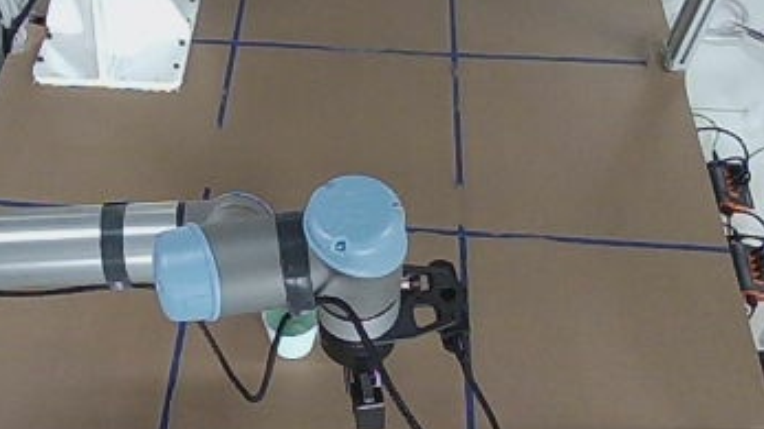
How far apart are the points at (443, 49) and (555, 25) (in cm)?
22.8
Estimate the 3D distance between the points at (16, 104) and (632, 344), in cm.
105.6
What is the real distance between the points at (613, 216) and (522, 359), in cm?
30.4
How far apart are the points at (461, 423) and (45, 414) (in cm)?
54.4
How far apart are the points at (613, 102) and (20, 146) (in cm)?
100.5
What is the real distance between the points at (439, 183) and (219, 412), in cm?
51.0
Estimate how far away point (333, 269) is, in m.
0.61
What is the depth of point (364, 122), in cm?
137.1
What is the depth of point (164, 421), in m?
1.06
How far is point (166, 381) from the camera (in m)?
1.09
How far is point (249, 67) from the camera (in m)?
1.45
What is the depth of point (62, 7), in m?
1.43
